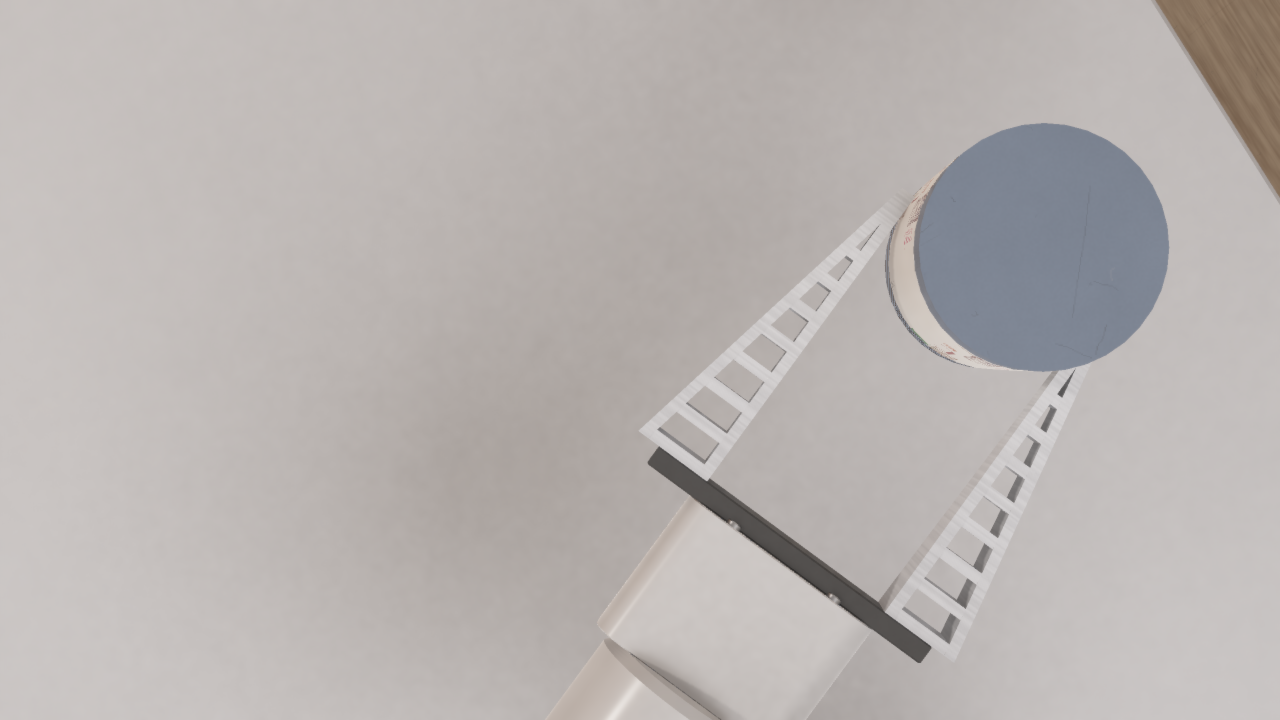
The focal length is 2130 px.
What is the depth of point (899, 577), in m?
0.603
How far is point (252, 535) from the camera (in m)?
0.826
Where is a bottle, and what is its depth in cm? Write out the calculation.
Location: (1029, 252)
Edges: (1027, 125), (1027, 370)
Span in pixels = 370 - 125 = 245 px
Physical span: about 5.9 cm
Depth = focal length * physical span / span in pixels = 2130 * 5.9 / 245 = 51.3 cm
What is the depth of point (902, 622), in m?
0.585
